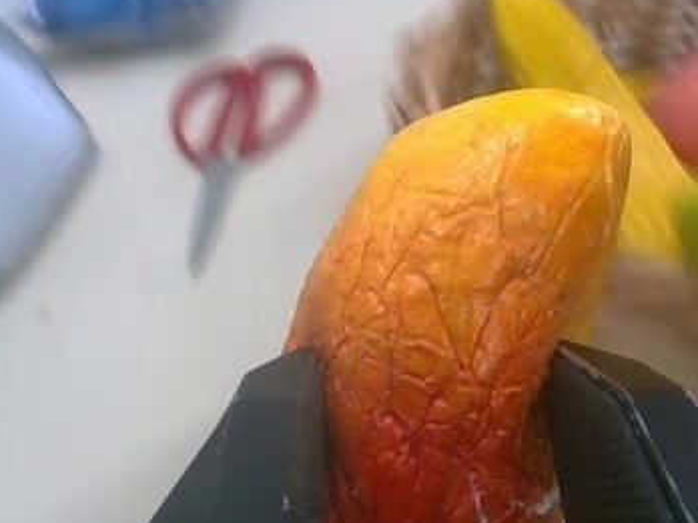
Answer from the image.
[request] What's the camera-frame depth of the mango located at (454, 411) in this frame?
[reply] 3.4 in
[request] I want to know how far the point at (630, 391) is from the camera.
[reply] 3.0 in
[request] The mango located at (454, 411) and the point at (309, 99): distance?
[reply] 14.6 in
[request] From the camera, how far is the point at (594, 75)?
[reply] 10.8 in
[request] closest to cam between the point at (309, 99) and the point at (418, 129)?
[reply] the point at (418, 129)
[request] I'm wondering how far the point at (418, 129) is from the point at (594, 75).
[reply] 7.7 in
